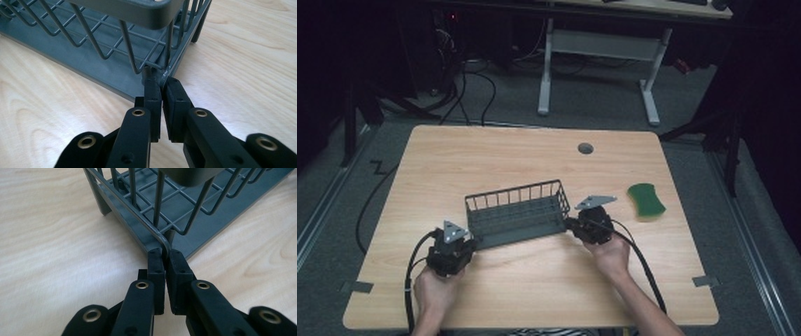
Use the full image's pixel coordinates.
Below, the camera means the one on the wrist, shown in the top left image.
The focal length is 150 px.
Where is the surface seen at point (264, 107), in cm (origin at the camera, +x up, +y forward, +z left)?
(-2.1, 13.2, -10.2)

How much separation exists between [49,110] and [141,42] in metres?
0.107

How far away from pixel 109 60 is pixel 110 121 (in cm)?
5.7

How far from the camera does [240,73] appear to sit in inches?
5.85

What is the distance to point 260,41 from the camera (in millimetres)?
165

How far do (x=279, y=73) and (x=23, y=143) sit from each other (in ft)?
0.796

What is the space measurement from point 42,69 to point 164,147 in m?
0.151

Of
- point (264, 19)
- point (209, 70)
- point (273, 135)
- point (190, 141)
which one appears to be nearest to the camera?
point (190, 141)

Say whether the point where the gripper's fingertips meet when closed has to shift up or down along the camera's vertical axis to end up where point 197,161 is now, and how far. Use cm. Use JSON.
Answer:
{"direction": "down", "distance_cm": 2.6}

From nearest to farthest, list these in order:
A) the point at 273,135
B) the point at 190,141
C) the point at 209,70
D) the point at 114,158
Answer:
the point at 114,158 → the point at 190,141 → the point at 273,135 → the point at 209,70

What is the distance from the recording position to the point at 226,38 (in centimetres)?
17.0

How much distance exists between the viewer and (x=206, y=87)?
0.144 metres

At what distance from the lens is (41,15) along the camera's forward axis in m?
0.183

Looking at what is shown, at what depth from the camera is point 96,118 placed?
0.136 m

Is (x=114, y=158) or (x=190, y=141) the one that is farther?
(x=190, y=141)

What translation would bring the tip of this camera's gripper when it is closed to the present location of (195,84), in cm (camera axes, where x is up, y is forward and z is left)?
(0.6, 3.4, -3.7)

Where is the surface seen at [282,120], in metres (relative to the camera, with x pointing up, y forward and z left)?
(-0.031, 0.126, -0.112)

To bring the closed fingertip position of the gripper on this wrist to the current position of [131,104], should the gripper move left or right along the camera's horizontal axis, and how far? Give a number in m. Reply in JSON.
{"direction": "left", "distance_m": 0.024}

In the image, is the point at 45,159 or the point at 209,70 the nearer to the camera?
the point at 45,159

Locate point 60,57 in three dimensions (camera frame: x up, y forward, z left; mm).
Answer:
(27, 155, 91)

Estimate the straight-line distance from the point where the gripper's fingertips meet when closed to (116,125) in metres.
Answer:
0.051

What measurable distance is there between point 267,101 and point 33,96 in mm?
220

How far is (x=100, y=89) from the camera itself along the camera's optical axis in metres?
0.147

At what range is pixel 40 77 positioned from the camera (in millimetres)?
159

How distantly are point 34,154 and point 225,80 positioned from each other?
0.595 feet

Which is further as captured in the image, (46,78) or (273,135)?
(46,78)

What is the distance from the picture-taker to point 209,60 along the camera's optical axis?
0.159 meters
